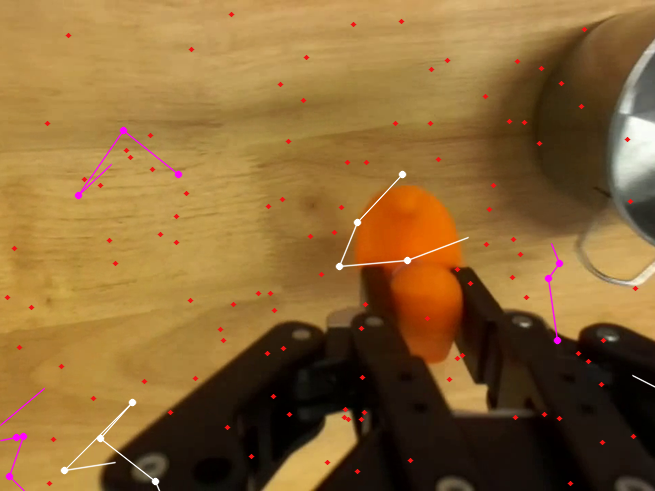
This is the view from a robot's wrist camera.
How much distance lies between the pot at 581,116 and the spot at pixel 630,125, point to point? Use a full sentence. The direct distance between the pot at 581,116 and the spot at pixel 630,125 works out to 6.2 centimetres.
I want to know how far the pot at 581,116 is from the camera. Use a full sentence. The pot at 581,116 sits 18.6 centimetres from the camera.
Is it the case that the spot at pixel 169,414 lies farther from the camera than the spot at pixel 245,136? no
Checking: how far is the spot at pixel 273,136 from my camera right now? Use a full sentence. The distance between the lens and the spot at pixel 273,136 is 23.3 centimetres.
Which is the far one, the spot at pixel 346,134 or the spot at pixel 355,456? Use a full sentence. Of the two, the spot at pixel 346,134 and the spot at pixel 355,456, the farther is the spot at pixel 346,134.
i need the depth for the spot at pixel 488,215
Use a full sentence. The scene depth at the spot at pixel 488,215 is 24.9 centimetres.
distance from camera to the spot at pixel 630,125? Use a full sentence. The spot at pixel 630,125 sits 23.0 centimetres from the camera.
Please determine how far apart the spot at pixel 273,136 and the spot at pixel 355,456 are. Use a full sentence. The real-world distance between the spot at pixel 273,136 and the spot at pixel 355,456 is approximately 17.3 centimetres.
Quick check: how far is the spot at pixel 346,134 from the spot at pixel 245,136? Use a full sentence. The straight-line distance between the spot at pixel 346,134 and the spot at pixel 245,136 is 4.7 centimetres.
